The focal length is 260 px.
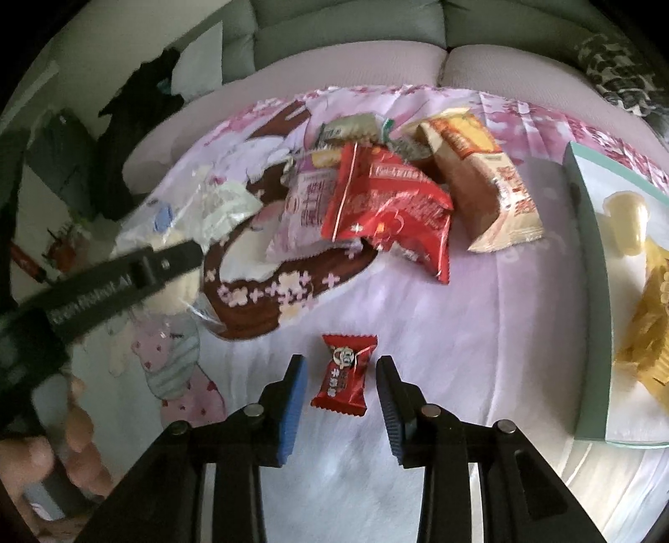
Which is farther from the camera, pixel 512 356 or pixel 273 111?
pixel 273 111

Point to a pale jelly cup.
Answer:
[627, 226]

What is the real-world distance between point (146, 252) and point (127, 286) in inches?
0.60

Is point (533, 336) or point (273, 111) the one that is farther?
point (273, 111)

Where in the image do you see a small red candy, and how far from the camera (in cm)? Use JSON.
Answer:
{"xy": [343, 376], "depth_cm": 12.0}

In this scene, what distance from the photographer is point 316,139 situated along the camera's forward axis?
0.236m

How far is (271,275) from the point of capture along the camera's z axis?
176 mm

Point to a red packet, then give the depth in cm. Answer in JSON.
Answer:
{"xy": [389, 209], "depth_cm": 12.0}

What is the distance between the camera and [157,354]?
0.571ft

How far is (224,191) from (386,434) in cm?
24.1

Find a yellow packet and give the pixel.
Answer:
(652, 334)

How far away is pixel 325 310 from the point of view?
152mm

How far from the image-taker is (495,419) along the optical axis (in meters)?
0.099

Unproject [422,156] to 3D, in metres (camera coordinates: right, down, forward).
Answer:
(0.060, -0.100, 0.160)

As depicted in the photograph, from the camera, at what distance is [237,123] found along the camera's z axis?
332 mm

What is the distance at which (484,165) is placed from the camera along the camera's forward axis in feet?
0.366

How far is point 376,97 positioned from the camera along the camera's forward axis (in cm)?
25.3

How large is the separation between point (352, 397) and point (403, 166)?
12.2 cm

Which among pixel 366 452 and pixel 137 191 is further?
pixel 137 191

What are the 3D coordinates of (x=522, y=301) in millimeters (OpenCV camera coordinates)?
(103, 4, 119)

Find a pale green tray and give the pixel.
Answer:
[593,291]

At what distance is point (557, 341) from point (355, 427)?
0.121 m
